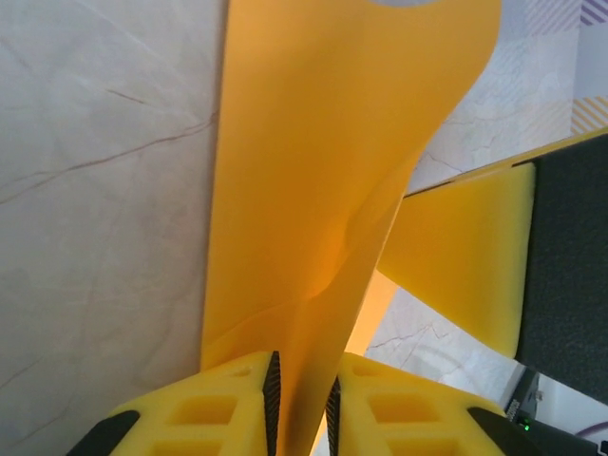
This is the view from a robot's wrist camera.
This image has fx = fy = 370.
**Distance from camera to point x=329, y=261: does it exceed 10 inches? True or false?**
False

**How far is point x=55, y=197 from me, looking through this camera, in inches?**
Approx. 2.5 inches

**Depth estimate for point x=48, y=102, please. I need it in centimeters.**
Approx. 6.0 centimeters

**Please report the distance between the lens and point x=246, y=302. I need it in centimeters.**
Approx. 9.3 centimeters

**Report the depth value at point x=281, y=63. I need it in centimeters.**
Approx. 9.2 centimeters

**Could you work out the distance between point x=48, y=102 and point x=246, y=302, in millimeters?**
Approx. 58 millimeters

